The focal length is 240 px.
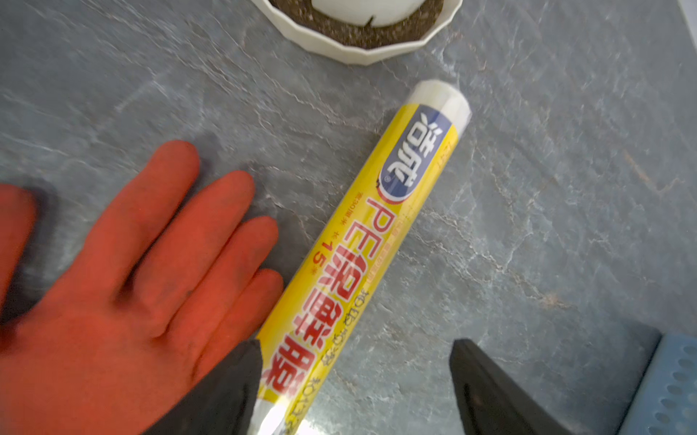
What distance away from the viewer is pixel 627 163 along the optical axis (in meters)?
0.250

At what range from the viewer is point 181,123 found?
12.5 cm

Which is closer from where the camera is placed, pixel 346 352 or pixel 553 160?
pixel 346 352

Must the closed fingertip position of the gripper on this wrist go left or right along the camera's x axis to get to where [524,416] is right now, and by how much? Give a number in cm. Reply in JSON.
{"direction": "right", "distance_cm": 4.5}

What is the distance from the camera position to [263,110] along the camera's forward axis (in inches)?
5.42

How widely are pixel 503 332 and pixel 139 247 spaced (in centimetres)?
24.9

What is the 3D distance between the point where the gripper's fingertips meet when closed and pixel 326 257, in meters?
0.038

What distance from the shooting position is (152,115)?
12.1 cm

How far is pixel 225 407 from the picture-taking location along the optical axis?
0.077 metres

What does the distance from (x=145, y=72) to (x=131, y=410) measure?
0.482 ft

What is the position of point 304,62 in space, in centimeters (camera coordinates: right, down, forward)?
(-2.7, -8.4, 14.4)

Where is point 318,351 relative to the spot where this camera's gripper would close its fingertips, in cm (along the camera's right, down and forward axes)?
(-1.4, 0.6, 1.2)

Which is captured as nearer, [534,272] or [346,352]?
[346,352]

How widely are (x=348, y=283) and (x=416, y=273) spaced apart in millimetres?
77

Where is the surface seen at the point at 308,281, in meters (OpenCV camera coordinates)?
(-0.019, 0.029, 0.112)

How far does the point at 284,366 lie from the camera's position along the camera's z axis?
104mm

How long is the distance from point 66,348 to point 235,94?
0.423 ft

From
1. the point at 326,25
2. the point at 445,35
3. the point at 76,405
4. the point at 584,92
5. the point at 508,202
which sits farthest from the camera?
the point at 584,92

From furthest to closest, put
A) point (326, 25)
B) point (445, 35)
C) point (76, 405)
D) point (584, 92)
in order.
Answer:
point (584, 92) > point (445, 35) > point (326, 25) > point (76, 405)

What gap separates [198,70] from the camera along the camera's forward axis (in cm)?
12.7

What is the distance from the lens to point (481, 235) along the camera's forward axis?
190 mm

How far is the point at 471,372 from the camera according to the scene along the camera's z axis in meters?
0.083

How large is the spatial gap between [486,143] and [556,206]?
0.093 metres

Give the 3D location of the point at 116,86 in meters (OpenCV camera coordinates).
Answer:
(-0.112, -0.058, 0.117)

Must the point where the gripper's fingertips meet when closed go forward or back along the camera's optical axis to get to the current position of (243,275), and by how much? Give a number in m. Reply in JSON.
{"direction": "forward", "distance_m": 0.026}

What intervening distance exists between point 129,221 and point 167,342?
0.054 metres

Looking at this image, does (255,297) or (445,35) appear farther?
(445,35)
